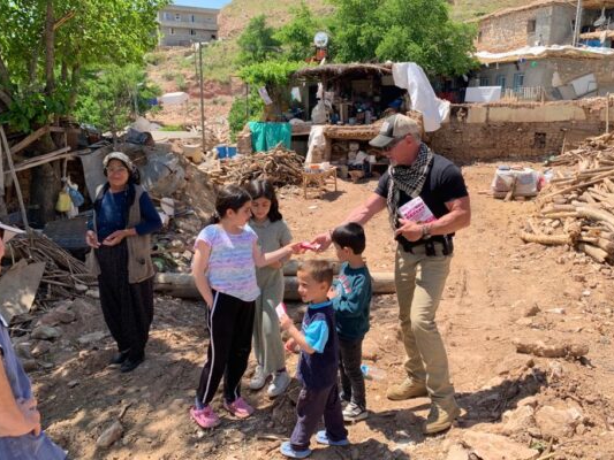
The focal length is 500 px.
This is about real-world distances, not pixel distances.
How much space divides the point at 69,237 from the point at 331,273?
5496 mm

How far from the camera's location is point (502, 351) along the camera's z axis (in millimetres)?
4234

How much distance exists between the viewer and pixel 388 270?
807 cm

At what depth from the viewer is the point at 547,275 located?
7217 mm

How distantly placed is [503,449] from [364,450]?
2.73 ft

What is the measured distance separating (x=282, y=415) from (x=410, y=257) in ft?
4.69

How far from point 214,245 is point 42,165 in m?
6.17

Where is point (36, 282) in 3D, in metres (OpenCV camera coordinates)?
(-3.00, 0.58, 5.61)

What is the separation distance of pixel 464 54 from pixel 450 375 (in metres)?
20.7

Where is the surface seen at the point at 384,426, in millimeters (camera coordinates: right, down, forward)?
(523, 1330, 3369)

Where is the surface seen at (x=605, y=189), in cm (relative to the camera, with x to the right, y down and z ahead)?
(509, -70, 839)

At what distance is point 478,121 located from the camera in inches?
693

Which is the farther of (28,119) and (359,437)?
(28,119)

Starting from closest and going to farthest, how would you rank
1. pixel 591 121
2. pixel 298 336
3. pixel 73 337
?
pixel 298 336
pixel 73 337
pixel 591 121

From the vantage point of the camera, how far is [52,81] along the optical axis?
7.77 meters

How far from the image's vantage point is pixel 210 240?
10.3ft

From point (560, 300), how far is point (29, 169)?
27.2ft

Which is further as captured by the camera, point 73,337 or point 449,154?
point 449,154

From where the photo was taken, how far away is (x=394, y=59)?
68.4ft

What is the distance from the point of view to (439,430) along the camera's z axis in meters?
3.18

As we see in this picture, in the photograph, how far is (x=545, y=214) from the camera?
9.01m

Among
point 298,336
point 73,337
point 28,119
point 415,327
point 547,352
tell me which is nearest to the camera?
point 298,336

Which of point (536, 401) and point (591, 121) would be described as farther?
point (591, 121)
